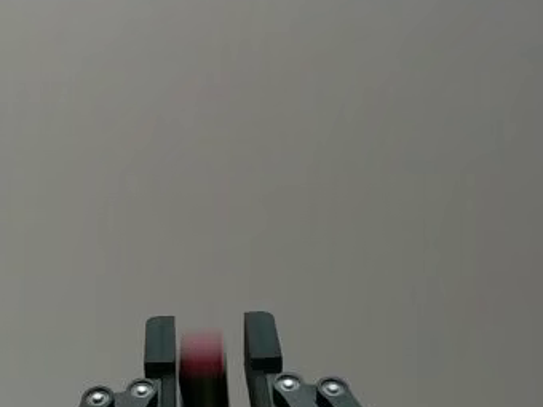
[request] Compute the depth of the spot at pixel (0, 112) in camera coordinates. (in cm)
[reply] 38.4 cm.
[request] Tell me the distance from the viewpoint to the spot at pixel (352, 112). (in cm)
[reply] 35.8 cm.
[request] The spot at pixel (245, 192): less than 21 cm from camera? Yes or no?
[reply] No.
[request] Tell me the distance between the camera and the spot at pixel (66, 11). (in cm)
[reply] 37.4 cm.
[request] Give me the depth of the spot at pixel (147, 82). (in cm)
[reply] 37.2 cm.
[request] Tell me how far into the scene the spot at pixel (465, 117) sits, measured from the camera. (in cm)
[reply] 35.1 cm.
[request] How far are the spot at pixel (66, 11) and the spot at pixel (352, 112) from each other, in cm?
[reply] 18.7 cm.
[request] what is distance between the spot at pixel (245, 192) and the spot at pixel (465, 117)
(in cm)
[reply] 12.8 cm.
